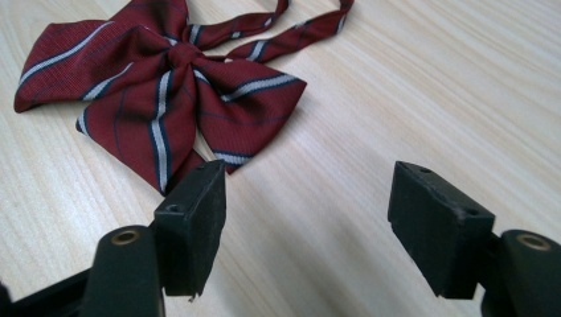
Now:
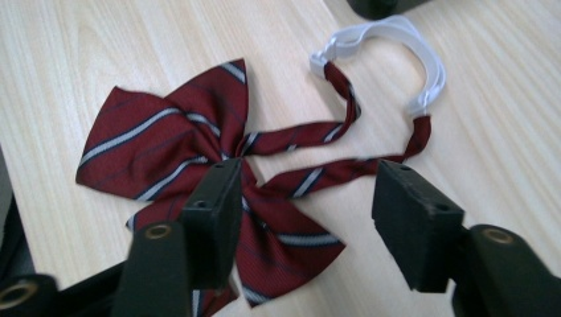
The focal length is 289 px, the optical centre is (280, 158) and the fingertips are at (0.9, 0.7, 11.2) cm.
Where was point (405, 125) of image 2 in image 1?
[332, 4]
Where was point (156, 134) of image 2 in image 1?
[96, 42]
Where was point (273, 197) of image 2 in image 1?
[226, 59]
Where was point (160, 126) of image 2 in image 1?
[100, 35]
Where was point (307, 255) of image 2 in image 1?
[272, 96]
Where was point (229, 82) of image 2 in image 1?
out of view
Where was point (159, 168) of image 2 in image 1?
[104, 67]
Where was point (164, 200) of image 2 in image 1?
[113, 93]
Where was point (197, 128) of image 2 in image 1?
[140, 29]
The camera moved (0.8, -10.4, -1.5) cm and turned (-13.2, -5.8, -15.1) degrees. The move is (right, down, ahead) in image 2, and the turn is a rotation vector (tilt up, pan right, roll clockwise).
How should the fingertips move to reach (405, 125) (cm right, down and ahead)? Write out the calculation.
Match in image 1: (332, 4)
Lens distortion: small
Without the rotation = (332, 4) rotated by (13.2, 5.8, 15.1) degrees = (431, -74)
Parallax in y = -74 - 125 = -199 px
Pixels from centre = -74 - 158 = -232 px
Depth = (focal length * move down - pixels from centre * move ahead) / parallax = (289 * (-10.4) - (-232) * (-1.5)) / (-199) = (-3005.6 - 348) / (-199) = -3353.6 / (-199) = 16.9 cm
Right of the camera = (x - centre x) * depth / focal length = (405 - 280) * 16.9 / 289 = 7.3 cm
Down from the camera = (y - centre y) * depth / focal length = (125 - 158) * 16.9 / 289 = -1.9 cm
Offset = (right, down, depth) - fingertips = (7.3, -1.9, 16.9) - (0.9, 0.7, 11.2) = (6.4, -2.6, 5.7) cm
Would closing now pinch that exact spot? no
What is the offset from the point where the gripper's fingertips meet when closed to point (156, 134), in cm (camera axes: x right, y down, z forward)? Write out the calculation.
Match in image 1: (96, 42)
Lens distortion: small
Without the rotation = (96, 42) rotated by (13.2, 5.8, 15.1) degrees = (159, -82)
Parallax in y = -82 - 134 = -216 px
Pixels from centre = -82 - 158 = -240 px
Depth = (focal length * move down - pixels from centre * move ahead) / parallax = (289 * (-10.4) - (-240) * (-1.5)) / (-216) = (-3005.6 - 360) / (-216) = -3365.6 / (-216) = 15.6 cm
Right of the camera = (x - centre x) * depth / focal length = (156 - 280) * 15.6 / 289 = -6.7 cm
Down from the camera = (y - centre y) * depth / focal length = (134 - 158) * 15.6 / 289 = -1.3 cm
Offset = (right, down, depth) - fingertips = (-6.7, -1.3, 15.6) - (0.9, 0.7, 11.2) = (-7.6, -2.0, 4.4) cm
Would closing now pinch that exact spot? no
